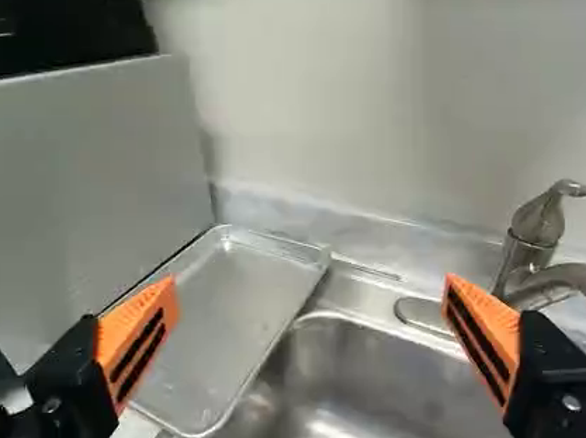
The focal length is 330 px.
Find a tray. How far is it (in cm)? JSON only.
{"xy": [246, 281], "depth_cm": 52.8}
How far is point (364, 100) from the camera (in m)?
0.473
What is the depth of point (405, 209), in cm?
52.5
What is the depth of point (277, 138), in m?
0.559
